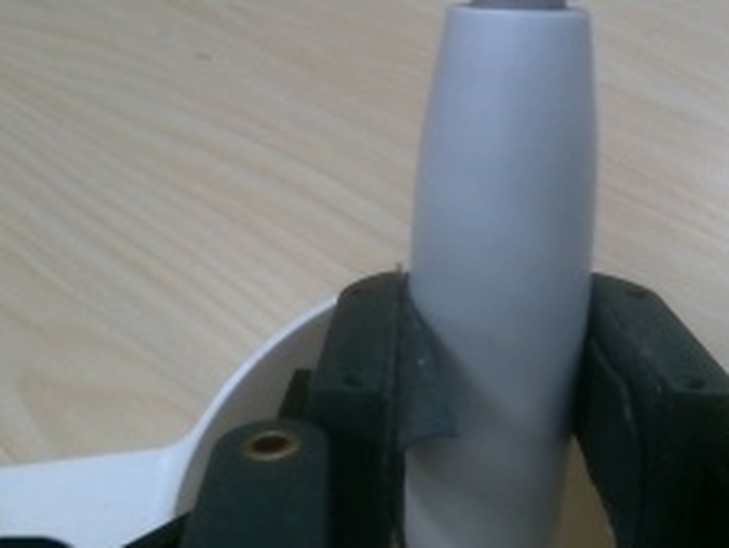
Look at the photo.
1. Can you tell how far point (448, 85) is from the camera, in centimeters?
8.3 cm
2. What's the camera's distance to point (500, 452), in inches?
3.5 in
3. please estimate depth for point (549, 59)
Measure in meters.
0.078 m
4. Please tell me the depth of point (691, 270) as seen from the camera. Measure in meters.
0.222 m
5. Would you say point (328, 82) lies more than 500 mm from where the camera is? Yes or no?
no
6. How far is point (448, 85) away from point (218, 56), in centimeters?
27.2 cm
